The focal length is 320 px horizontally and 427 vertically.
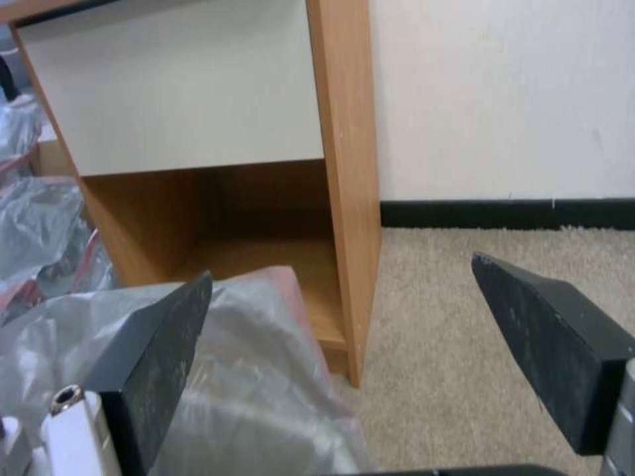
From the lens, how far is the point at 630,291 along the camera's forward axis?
55.2 cm

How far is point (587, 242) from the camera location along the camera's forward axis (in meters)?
0.657

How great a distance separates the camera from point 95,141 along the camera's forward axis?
1.472 ft

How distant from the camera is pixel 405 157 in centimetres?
73.1

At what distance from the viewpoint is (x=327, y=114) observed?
0.350 meters

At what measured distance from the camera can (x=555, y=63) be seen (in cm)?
58.9

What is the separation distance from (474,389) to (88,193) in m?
0.620

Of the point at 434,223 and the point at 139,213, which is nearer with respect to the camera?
the point at 139,213

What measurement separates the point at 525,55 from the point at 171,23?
611 mm

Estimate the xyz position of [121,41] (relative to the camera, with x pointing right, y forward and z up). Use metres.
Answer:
(-0.230, 0.373, 0.175)

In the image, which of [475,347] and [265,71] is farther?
[475,347]

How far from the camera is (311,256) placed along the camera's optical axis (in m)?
0.630

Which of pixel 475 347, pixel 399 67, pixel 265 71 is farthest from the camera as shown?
pixel 399 67

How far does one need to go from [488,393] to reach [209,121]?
0.484 m

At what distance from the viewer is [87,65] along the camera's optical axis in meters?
0.396

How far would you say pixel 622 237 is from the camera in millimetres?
657

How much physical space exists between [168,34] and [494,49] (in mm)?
570

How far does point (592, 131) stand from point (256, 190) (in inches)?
28.27

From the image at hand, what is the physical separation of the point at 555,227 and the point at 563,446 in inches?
17.13

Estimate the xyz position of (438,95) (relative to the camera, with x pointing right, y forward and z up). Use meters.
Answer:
(0.252, 0.658, 0.224)

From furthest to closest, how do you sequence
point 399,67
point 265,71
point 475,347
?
point 399,67 → point 475,347 → point 265,71

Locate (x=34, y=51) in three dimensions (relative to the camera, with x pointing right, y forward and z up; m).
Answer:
(-0.360, 0.404, 0.180)

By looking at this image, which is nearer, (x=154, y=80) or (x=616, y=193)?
(x=154, y=80)
